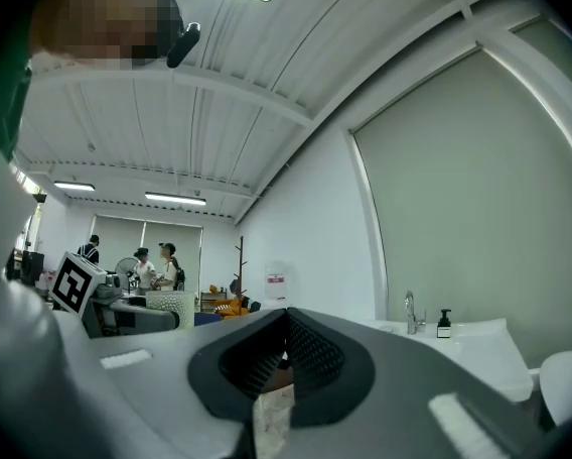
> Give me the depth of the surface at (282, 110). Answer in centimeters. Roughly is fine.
about 163 centimeters
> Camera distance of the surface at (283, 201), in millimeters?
about 2794 millimeters
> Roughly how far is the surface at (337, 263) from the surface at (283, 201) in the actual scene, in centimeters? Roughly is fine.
about 162 centimeters
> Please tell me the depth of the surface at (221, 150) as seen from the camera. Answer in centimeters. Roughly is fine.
about 255 centimeters
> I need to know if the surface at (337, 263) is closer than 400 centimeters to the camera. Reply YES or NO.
YES
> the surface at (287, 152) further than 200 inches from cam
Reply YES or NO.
NO
